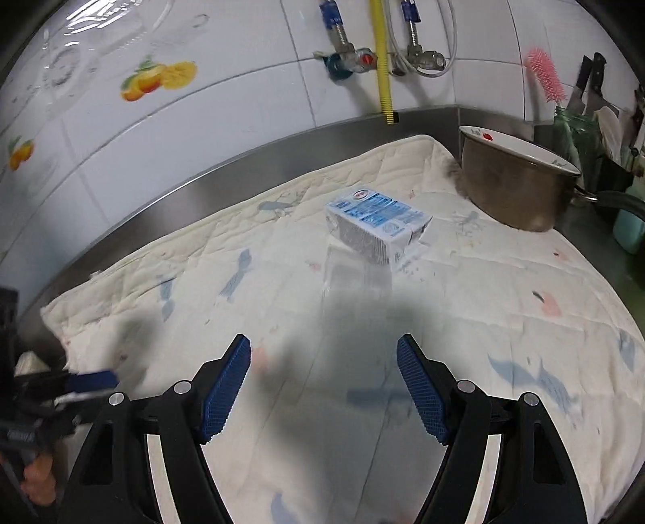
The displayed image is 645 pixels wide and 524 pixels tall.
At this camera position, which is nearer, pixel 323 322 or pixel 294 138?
pixel 323 322

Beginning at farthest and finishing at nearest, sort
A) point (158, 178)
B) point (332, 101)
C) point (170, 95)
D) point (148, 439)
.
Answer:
point (332, 101) > point (158, 178) > point (170, 95) > point (148, 439)

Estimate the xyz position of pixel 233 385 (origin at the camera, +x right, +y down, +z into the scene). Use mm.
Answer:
(-36, 45, 90)

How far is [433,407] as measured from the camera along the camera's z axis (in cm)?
7.0

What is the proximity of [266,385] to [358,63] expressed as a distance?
35.7cm

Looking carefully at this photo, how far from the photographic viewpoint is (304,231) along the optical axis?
31.6 cm

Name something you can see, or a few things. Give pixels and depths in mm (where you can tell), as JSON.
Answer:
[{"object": "yellow corrugated hose", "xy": [381, 61]}, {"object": "round metal pot", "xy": [508, 194], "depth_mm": 224}, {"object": "white tiled wall", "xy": [250, 101], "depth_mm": 253}, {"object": "pink bristle brush", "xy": [546, 77]}, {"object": "blue-and-white carton", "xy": [377, 224], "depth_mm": 225}, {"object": "green glass jar", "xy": [577, 133]}]

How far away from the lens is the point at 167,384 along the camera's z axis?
189mm

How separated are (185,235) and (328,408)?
0.866 ft

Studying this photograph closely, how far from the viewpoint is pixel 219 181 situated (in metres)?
0.283

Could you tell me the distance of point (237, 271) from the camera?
287 mm

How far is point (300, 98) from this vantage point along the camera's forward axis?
0.276m

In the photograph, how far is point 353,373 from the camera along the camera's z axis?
0.559ft

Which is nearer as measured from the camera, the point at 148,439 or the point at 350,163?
the point at 148,439

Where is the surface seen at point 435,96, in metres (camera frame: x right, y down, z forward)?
(0.219, -0.338, 0.347)

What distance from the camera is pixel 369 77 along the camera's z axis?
288mm

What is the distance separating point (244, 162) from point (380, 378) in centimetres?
28.5

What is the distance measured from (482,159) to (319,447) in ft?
1.106
